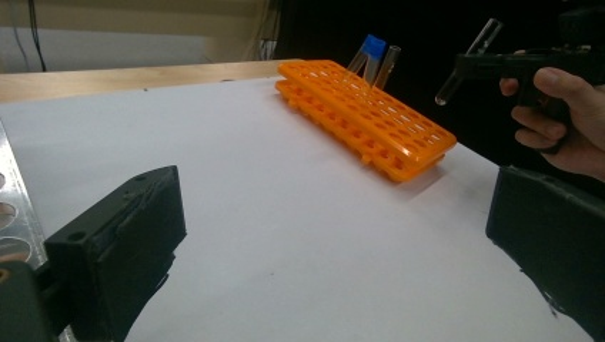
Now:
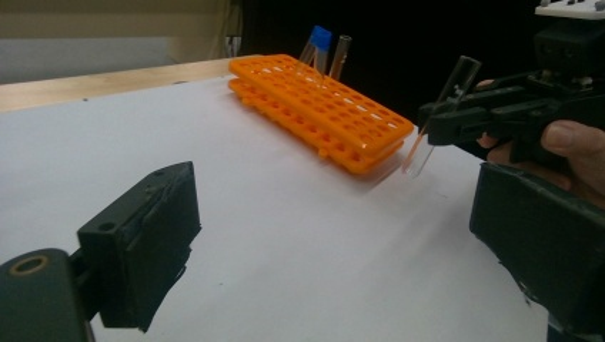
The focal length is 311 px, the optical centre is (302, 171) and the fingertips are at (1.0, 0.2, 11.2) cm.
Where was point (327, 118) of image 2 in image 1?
[373, 125]
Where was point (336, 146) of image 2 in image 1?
[379, 152]
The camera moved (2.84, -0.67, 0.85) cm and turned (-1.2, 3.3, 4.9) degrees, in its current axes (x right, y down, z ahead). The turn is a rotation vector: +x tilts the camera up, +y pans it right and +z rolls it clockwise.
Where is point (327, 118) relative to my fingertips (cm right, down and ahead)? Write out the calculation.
Same point in image 1: (373, 125)
Lens distortion: small
Without the rotation = (373, 125) rotated by (1.2, -3.3, -4.9) degrees = (350, 114)
Disparity in x = 350 - 327 = 23 px
Pixels from centre = 350 - 302 = 48 px
Depth = (focal length * move right - pixels from centre * move ahead) / disparity = (311 * 2.84 - 48 * 0.85) / 23 = (883.24 - 40.8) / 23 = 842.44 / 23 = 36.6 cm
Right of the camera = (x - centre x) * depth / focal length = (327 - 302) * 36.6 / 311 = 2.9 cm
Down from the camera = (y - centre y) * depth / focal length = (118 - 171) * 36.6 / 311 = -6.2 cm
Offset = (right, down, depth) - fingertips = (2.9, -6.2, 36.6) - (1.0, 0.2, 11.2) = (1.9, -6.4, 25.4) cm
Between the fingers? no
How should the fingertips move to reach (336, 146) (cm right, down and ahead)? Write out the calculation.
Same point in image 1: (379, 152)
Lens distortion: small
Without the rotation = (379, 152) rotated by (1.2, -3.3, -4.9) degrees = (358, 140)
Disparity in x = 358 - 336 = 22 px
Pixels from centre = 358 - 302 = 56 px
Depth = (focal length * move right - pixels from centre * move ahead) / disparity = (311 * 2.84 - 56 * 0.85) / 22 = (883.24 - 47.6) / 22 = 835.64 / 22 = 38.0 cm
Right of the camera = (x - centre x) * depth / focal length = (336 - 302) * 38.0 / 311 = 4.2 cm
Down from the camera = (y - centre y) * depth / focal length = (146 - 171) * 38.0 / 311 = -3.1 cm
Offset = (right, down, depth) - fingertips = (4.2, -3.1, 38.0) - (1.0, 0.2, 11.2) = (3.2, -3.3, 26.8) cm
Between the fingers? no
